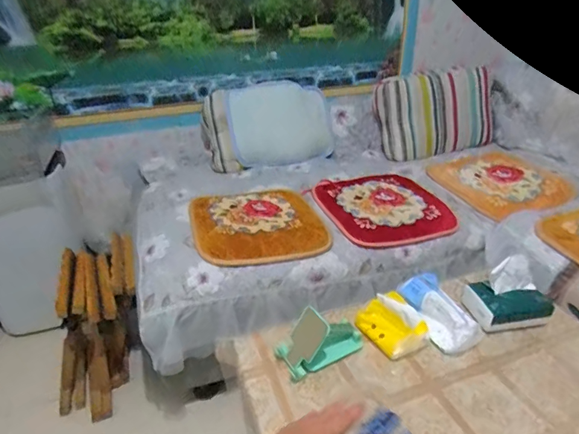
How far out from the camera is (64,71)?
1.359 meters

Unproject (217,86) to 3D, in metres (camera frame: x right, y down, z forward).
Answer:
(-0.293, -0.530, 1.627)

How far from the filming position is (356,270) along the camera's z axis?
1122 mm

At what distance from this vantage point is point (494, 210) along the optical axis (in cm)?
127.6

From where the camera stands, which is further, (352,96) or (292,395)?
(352,96)

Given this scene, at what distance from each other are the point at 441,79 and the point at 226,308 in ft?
4.094

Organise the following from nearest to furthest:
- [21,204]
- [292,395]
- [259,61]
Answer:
[292,395], [21,204], [259,61]

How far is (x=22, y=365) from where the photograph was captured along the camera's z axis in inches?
56.79

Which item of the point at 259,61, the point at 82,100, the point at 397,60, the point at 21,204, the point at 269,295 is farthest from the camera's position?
the point at 397,60

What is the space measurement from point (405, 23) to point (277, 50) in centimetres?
59.1

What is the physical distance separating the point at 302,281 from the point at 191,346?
32.8cm

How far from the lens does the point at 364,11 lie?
166.8cm

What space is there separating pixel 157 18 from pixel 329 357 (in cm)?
133.6

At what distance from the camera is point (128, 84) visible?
149.7 cm

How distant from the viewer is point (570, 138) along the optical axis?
4.779 feet

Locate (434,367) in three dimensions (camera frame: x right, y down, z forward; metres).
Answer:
(0.230, 0.239, 0.634)

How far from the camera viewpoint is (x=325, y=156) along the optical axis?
5.598 ft

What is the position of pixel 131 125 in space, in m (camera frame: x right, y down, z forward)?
(-0.621, -0.360, 1.578)

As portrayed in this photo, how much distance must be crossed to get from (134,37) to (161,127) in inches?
13.58

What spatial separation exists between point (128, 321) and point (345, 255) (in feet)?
2.157

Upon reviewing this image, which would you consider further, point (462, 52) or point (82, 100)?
point (462, 52)

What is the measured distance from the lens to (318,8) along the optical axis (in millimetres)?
1632

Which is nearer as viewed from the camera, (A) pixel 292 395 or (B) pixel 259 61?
(A) pixel 292 395
